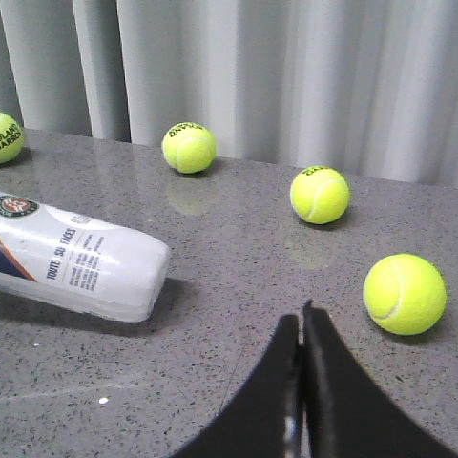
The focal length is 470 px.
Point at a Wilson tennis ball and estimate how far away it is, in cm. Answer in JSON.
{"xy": [187, 145], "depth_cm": 59.8}
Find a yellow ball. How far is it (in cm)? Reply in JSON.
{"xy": [404, 293], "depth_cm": 36.8}
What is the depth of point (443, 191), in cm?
65.0
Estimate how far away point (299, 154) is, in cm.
68.9
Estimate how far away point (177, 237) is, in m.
0.505
